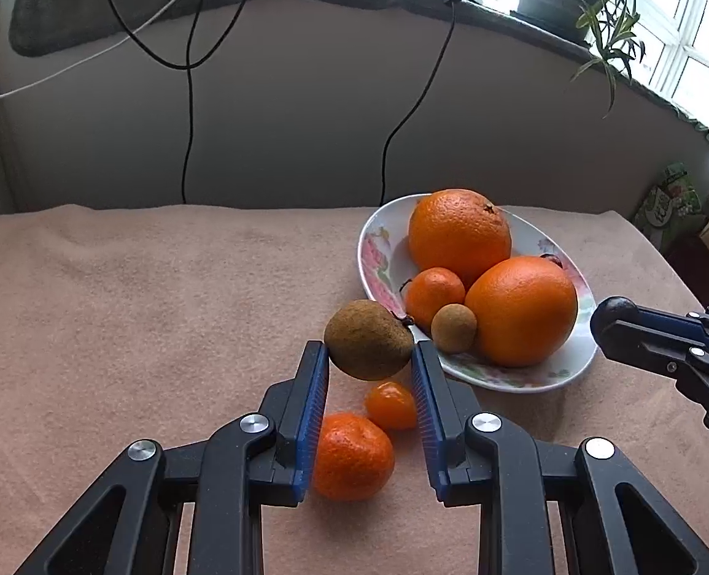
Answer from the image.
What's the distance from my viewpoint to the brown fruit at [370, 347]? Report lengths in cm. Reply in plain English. The brown fruit at [370, 347] lies at roughly 11.5 cm from the camera.
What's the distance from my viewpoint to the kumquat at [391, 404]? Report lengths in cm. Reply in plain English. The kumquat at [391, 404] lies at roughly 17.5 cm from the camera.
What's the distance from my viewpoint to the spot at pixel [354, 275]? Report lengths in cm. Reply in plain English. The spot at pixel [354, 275] lies at roughly 25.5 cm from the camera.
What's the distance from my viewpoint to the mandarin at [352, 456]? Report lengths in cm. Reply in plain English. The mandarin at [352, 456] lies at roughly 14.1 cm from the camera.
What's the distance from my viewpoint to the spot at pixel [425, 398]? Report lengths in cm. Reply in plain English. The spot at pixel [425, 398] lies at roughly 9.3 cm from the camera.
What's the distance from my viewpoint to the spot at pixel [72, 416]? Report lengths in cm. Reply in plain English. The spot at pixel [72, 416] lies at roughly 14.6 cm from the camera.
